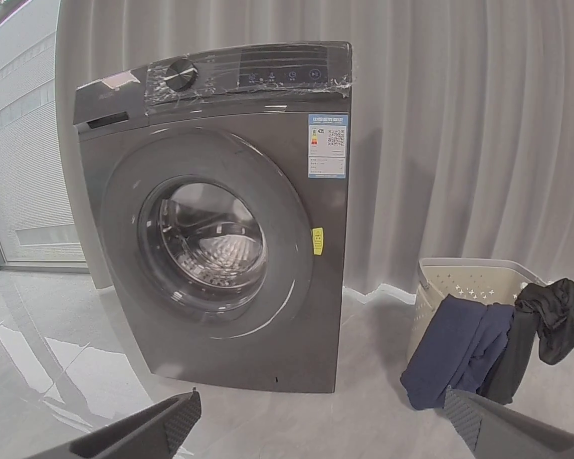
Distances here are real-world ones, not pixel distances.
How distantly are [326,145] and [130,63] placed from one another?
3.342 feet

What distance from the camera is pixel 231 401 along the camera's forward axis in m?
0.655

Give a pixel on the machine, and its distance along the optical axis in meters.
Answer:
(227, 221), 0.538 meters

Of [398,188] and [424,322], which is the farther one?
[398,188]

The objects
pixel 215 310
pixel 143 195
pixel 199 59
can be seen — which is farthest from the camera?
pixel 215 310

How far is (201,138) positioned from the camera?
475mm

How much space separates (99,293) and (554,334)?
1920 mm

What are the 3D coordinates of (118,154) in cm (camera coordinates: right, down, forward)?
(-35.7, -16.6, 50.6)

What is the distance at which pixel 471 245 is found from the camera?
99.0 cm

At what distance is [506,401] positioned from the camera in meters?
0.443

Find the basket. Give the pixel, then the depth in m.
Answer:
(468, 279), 0.702 m

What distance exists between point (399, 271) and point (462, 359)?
0.685 meters

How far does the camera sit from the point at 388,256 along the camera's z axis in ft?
3.737

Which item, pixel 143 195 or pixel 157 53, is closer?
pixel 143 195

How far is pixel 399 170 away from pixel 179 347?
1014 mm

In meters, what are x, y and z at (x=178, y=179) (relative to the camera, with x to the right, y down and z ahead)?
(-0.217, -0.104, 0.513)

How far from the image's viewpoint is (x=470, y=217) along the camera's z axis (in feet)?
3.079

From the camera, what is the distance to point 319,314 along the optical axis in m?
0.557

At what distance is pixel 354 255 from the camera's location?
1125mm
